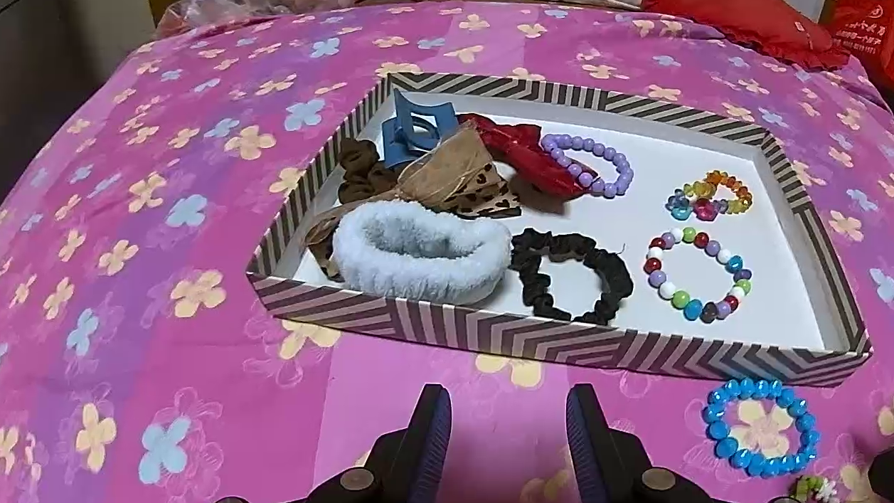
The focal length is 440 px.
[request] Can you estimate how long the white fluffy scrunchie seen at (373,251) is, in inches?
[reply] approximately 3.1 inches
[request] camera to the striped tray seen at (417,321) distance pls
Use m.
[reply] approximately 0.190 metres
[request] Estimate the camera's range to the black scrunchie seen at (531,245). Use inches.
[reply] approximately 9.4 inches
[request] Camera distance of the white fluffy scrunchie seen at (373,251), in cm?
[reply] approximately 17.8 centimetres
